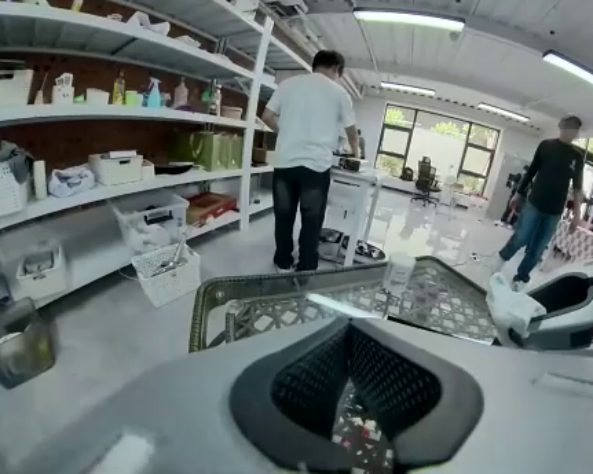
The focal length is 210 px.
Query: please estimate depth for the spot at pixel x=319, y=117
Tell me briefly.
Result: Roughly 1.07 meters from the viewpoint.
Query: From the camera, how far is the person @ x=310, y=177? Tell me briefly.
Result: Maybe 1.22 meters.
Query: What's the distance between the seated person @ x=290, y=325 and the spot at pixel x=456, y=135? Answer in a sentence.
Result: I can't spot any seated person.
